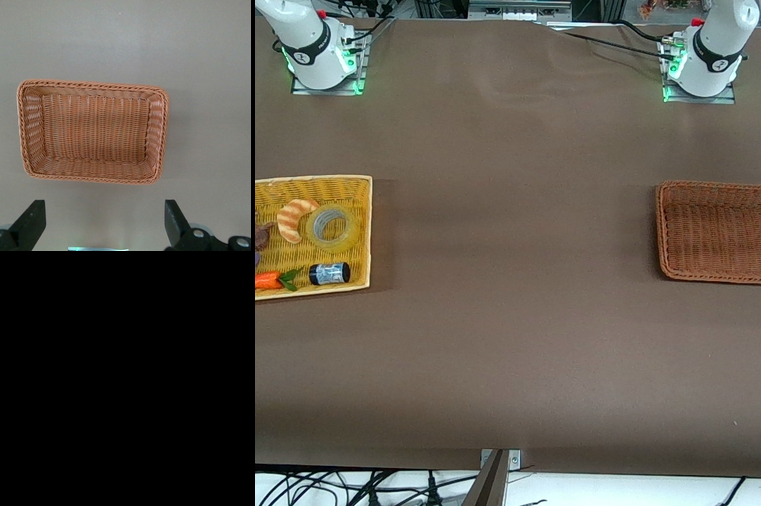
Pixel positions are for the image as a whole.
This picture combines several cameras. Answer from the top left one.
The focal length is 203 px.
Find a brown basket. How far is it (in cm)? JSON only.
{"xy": [93, 131], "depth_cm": 52.9}
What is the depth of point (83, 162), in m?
0.543
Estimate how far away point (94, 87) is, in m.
0.446
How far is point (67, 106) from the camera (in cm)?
51.1
